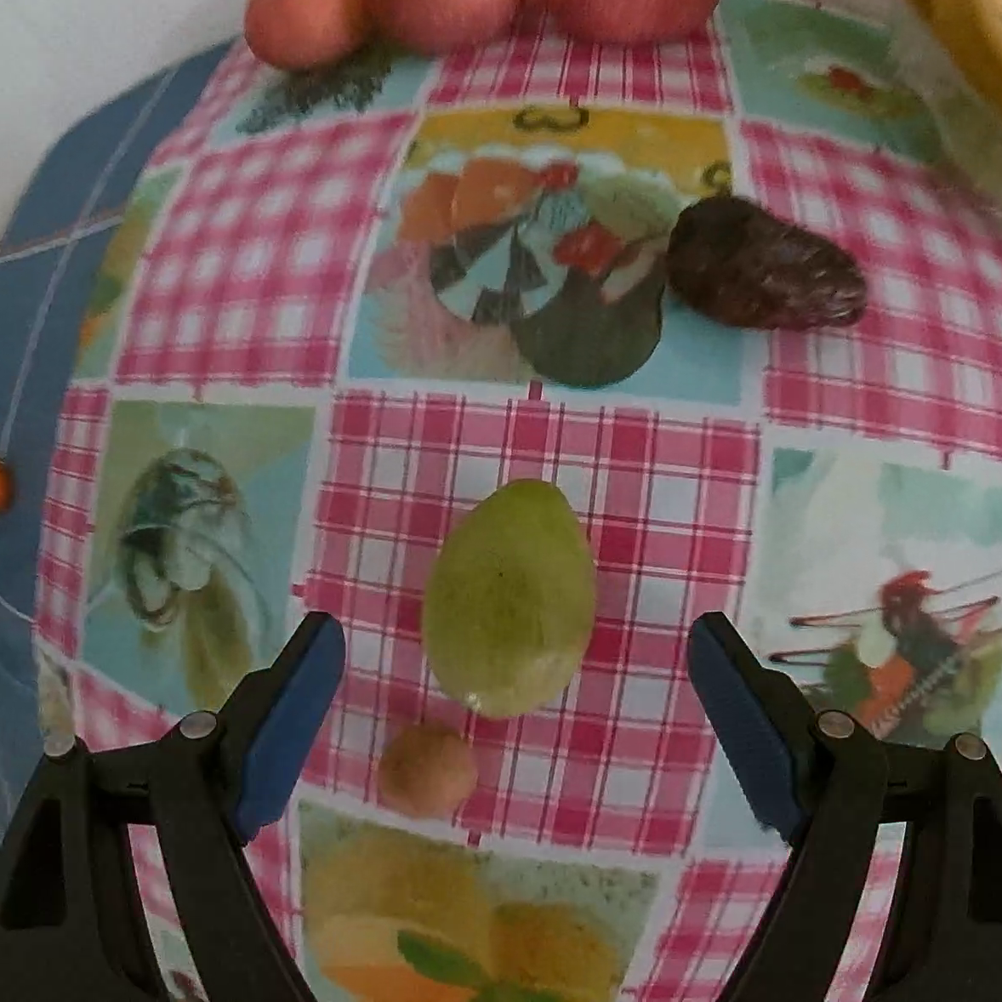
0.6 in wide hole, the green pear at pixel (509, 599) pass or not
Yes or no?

no

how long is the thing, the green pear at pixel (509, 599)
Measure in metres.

about 0.052 m

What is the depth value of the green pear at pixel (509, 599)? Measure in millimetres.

about 102 mm

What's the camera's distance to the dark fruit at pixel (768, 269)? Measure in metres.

about 0.104 m

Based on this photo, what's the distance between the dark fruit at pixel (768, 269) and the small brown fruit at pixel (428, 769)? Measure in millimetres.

about 143 mm

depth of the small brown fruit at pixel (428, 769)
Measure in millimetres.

about 112 mm

